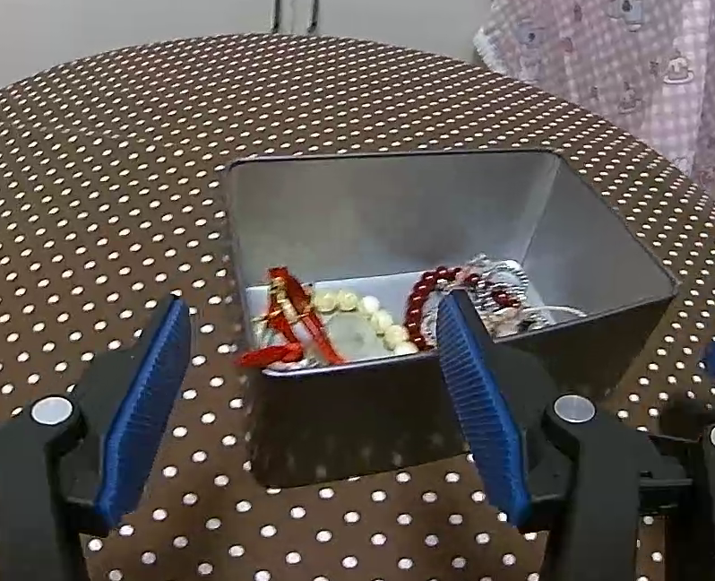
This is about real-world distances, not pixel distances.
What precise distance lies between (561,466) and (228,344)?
0.520 ft

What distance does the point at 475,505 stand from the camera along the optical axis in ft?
0.584

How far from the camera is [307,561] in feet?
0.514

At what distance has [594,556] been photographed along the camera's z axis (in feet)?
0.184

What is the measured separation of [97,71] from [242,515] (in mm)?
339

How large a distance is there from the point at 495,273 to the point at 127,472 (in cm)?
21.1

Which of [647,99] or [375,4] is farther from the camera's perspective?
[375,4]

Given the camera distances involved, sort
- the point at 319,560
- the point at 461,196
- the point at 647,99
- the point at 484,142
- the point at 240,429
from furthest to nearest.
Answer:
the point at 647,99 > the point at 484,142 > the point at 461,196 > the point at 240,429 > the point at 319,560

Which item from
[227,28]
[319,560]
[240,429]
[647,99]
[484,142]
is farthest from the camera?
[227,28]

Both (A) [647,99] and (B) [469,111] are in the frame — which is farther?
(A) [647,99]

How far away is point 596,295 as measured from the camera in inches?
8.21

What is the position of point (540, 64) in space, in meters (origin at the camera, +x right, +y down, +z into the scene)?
(0.371, -0.429, 0.986)

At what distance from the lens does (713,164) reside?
842mm

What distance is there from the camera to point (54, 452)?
69 mm

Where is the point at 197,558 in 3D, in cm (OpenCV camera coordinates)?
(-4.6, 8.4, 15.1)

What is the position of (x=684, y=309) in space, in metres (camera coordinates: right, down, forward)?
(0.172, 0.019, 0.258)

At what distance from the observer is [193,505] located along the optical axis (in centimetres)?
16.3

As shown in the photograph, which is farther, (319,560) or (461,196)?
(461,196)

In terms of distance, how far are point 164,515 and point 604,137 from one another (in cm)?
38.3

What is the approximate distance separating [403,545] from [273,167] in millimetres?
137

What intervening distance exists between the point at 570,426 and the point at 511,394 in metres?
0.013

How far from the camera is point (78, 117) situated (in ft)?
1.003

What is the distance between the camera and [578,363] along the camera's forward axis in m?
0.168
